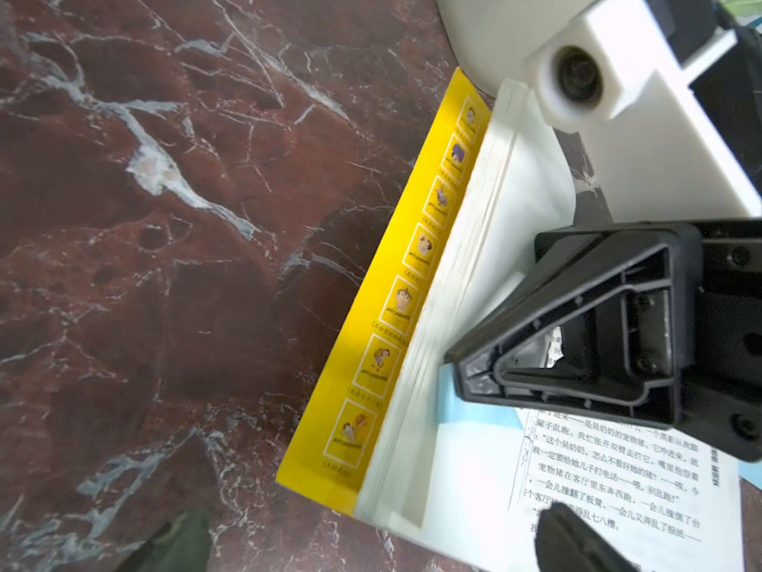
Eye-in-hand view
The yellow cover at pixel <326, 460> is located 4.9 cm from the end effector's fingertips.
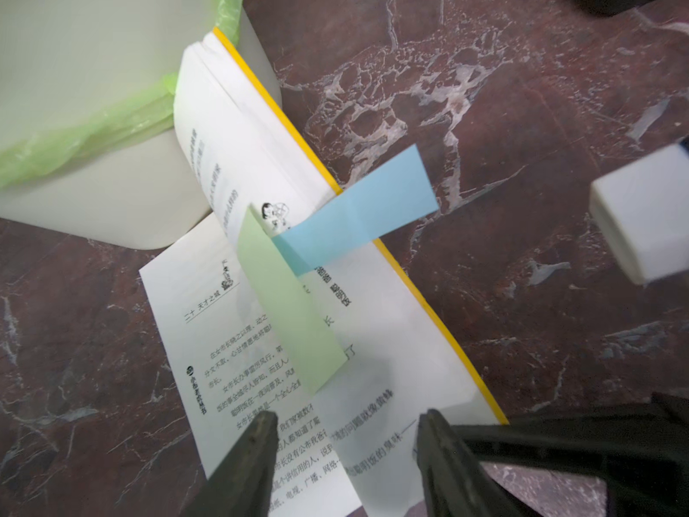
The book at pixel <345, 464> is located 4.8 cm from the end effector's fingertips.
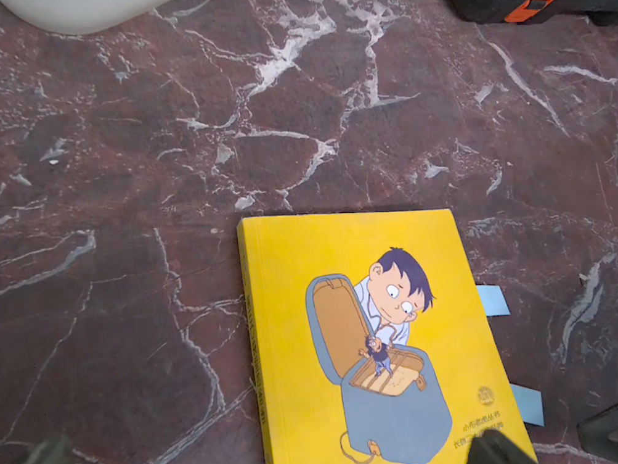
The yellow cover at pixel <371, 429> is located 13.8 cm from the end effector's fingertips.
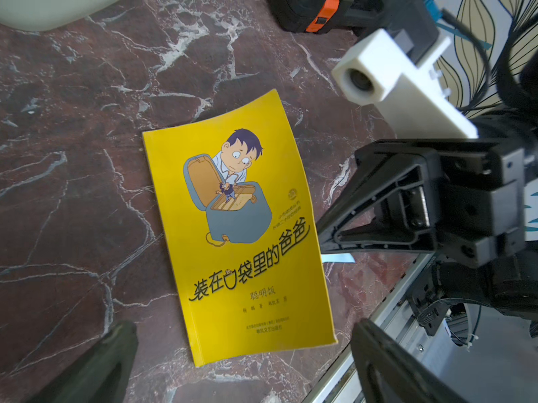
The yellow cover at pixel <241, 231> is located 10.7 cm from the end effector's fingertips.
